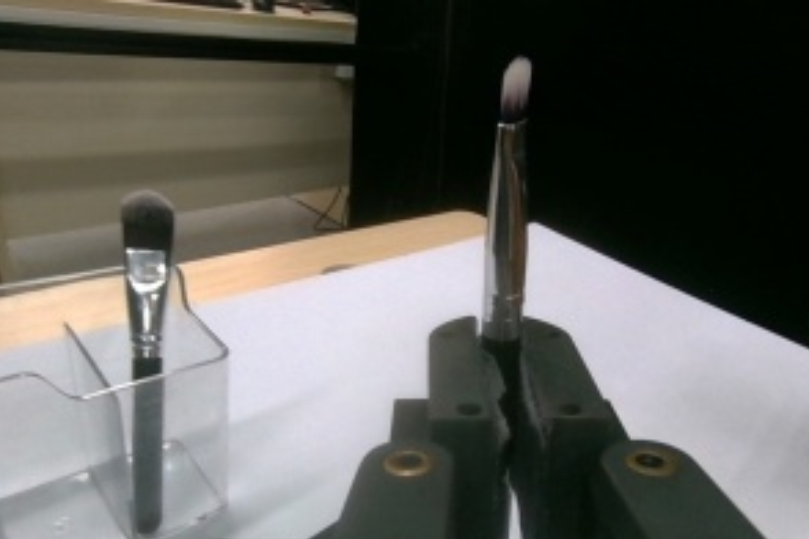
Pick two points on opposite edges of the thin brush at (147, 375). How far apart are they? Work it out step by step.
Actual size ~ 14.0 cm
Endpoints: (147, 191), (147, 532)
Size in the image = 532 - 191 = 341 px
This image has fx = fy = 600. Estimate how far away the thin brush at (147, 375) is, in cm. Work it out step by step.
Depth = focal length * actual size / size in the image = 600 * 14.0 / 341 = 24.6 cm
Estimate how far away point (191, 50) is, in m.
1.008
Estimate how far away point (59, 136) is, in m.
1.282
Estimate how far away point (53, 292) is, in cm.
23.4
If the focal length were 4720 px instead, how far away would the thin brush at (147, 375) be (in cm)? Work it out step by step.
Depth = focal length * actual size / size in the image = 4720 * 14.0 / 341 = 193.8 cm
